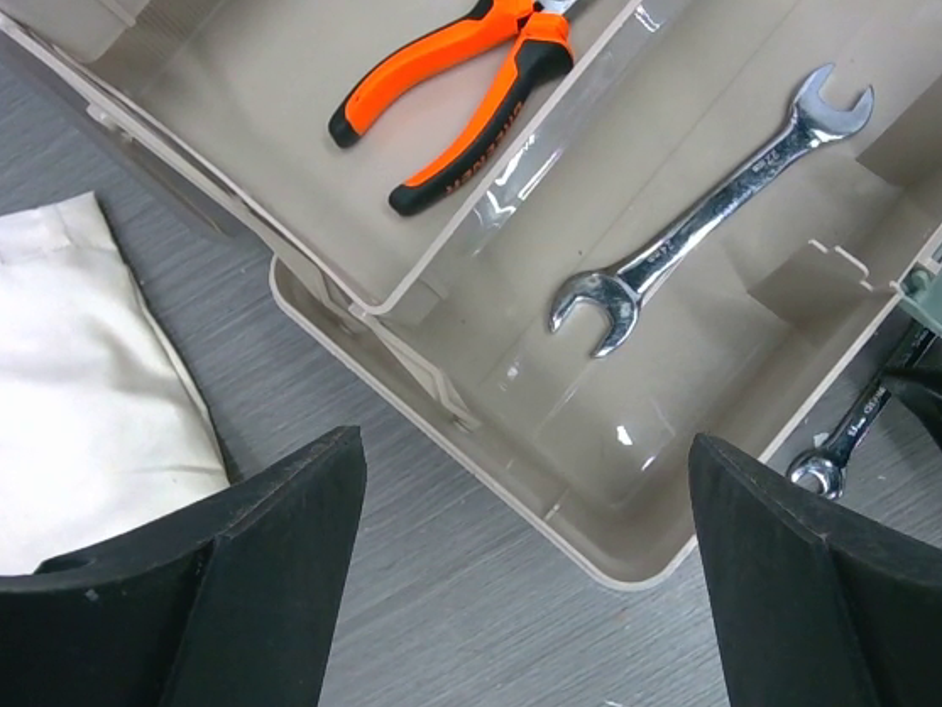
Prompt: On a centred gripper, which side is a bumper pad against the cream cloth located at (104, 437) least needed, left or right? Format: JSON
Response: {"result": "right"}

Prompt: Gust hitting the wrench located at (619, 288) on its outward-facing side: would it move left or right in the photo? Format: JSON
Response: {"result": "left"}

